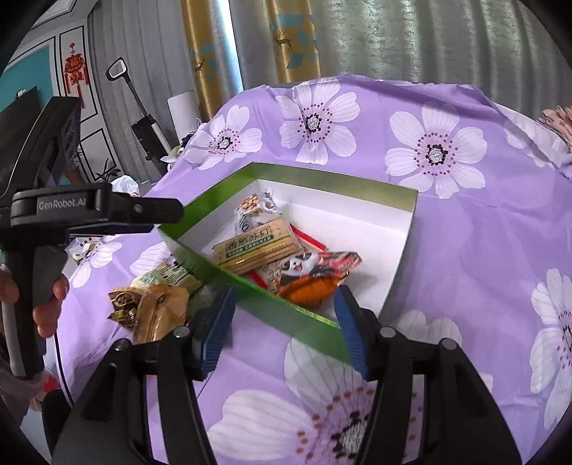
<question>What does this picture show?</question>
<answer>An open green box with a white interior holds several packets on a purple flowered tablecloth, with more packets beside it and a person's hand holding a black device at the left.</answer>
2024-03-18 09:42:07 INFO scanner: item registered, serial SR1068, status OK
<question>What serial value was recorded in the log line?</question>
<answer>The recorded serial is SR1068.</answer>
<question>camera to the cracker pack at pixel <256, 248> distance pls
(in centimeters) Return JSON.</question>
<answer>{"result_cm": 25}</answer>
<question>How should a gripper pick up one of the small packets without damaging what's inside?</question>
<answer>Grip it gently, without crushing</answer>
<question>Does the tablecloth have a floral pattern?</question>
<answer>Yes, it does</answer>
